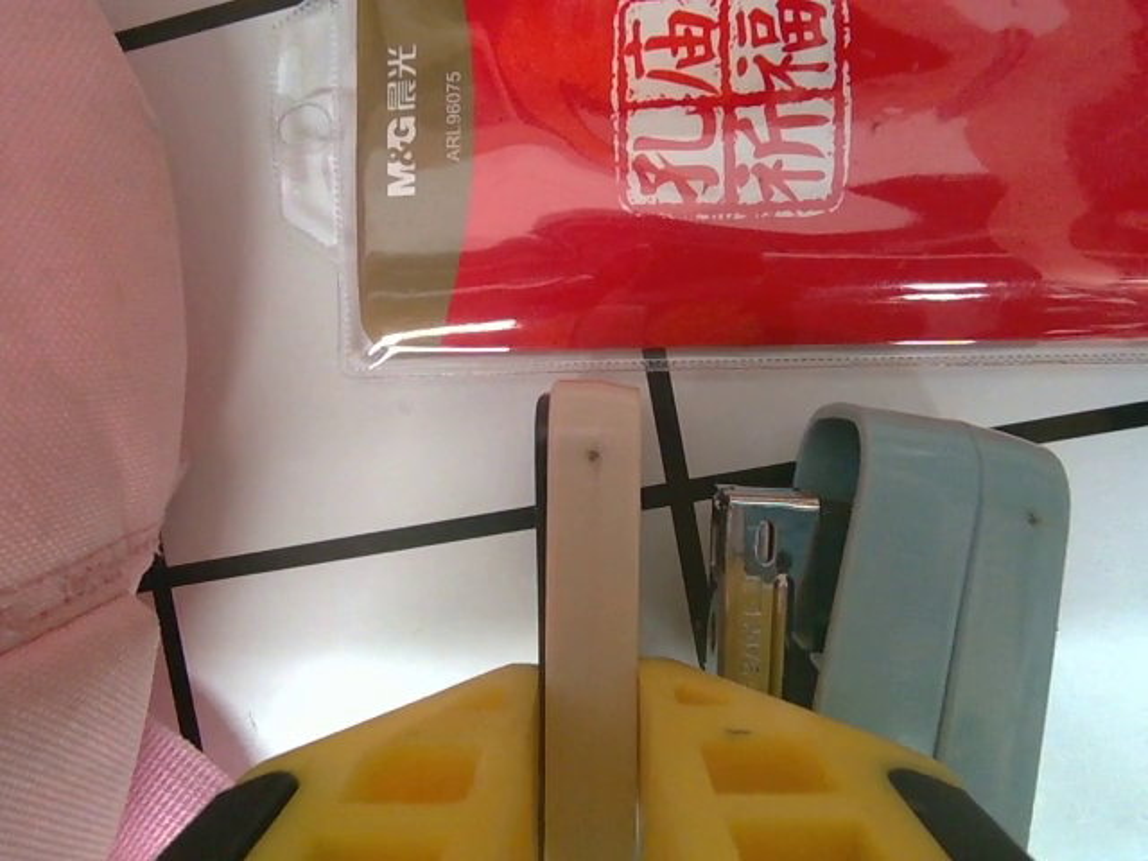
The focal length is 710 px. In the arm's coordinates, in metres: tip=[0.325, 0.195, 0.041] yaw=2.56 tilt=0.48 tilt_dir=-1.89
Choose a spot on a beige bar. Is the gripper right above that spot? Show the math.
Beige bar: at (591, 521)
Going straight down, the gripper lands at: (589, 699)
Gap right in the picture: about 0.002 m
Gap up in the picture: about 0.024 m
Picture right, in the arm's axes = (cos(yaw), sin(yaw)) = (cos(2.56), sin(2.56)) = (-0.836, 0.549)
Picture up, in the arm's axes = (-sin(yaw), cos(yaw)) = (-0.549, -0.836)
Move = gap right * picture right + gap up * picture up = 0.002 * (-0.836, 0.549) + 0.024 * (-0.549, -0.836) = (-0.015, -0.019) m
Goal = tip + move = (0.325, 0.195) + (-0.015, -0.019) = (0.310, 0.176) m
Distance to move = sqrt((-0.015)^2 + (-0.019)^2) = 0.024 m
Lined up (within 0.02 m)? 0.024 >= 0.02, so no
